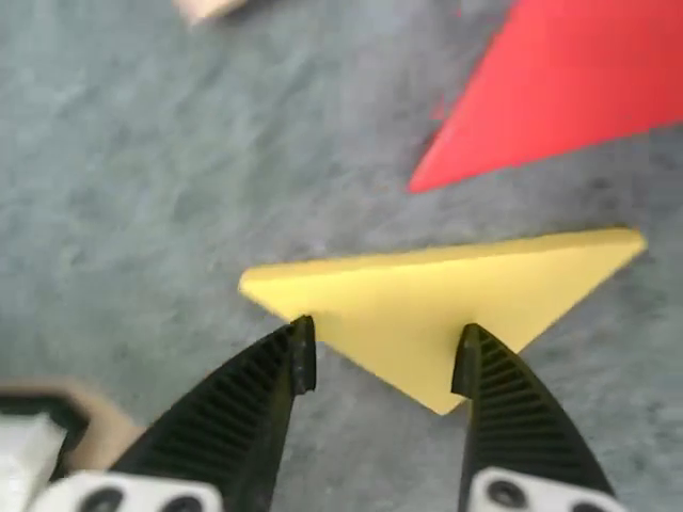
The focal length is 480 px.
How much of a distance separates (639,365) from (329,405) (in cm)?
8.9

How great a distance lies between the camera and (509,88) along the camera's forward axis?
0.334ft

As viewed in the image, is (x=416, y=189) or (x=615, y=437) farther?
(x=615, y=437)

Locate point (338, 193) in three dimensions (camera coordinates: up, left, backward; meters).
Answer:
(0.014, -0.001, -0.116)

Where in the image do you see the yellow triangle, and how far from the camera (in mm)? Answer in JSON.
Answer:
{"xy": [427, 304], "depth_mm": 126}

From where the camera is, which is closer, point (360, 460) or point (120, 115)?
point (120, 115)

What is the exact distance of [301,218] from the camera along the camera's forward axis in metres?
0.120

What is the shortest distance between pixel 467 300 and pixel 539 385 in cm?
3.1

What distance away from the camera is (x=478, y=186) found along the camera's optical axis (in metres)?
0.115

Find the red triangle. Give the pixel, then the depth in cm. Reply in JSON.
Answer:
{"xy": [576, 75], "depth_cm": 10.0}

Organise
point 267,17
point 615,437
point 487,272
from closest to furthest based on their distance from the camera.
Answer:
point 267,17 < point 487,272 < point 615,437

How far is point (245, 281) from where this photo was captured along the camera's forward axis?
12.4 cm

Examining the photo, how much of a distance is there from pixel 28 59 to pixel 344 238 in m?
0.080

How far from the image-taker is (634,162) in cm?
11.1

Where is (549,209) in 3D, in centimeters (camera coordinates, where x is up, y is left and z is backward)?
(1.0, -5.1, -11.7)

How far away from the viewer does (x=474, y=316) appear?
127mm

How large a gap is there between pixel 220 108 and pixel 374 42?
36 millimetres

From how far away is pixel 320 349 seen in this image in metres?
0.138

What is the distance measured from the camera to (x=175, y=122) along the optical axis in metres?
0.110
